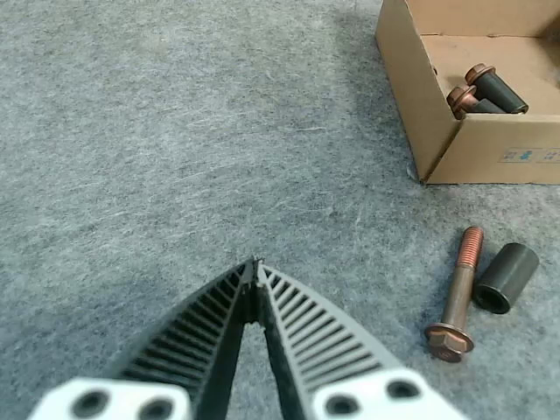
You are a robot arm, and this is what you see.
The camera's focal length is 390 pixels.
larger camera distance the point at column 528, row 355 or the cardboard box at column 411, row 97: The cardboard box at column 411, row 97.
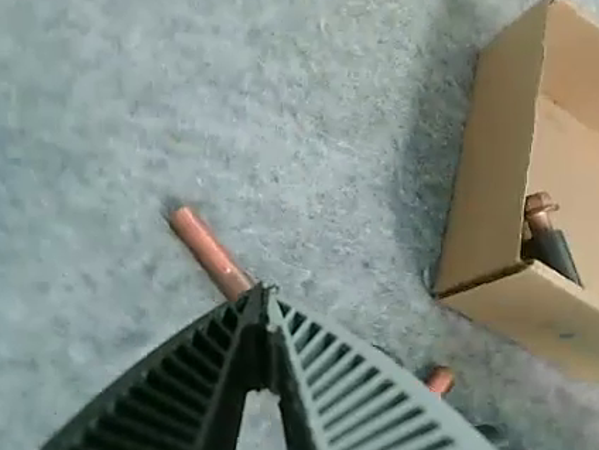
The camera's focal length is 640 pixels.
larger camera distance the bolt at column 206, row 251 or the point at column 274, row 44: The point at column 274, row 44.
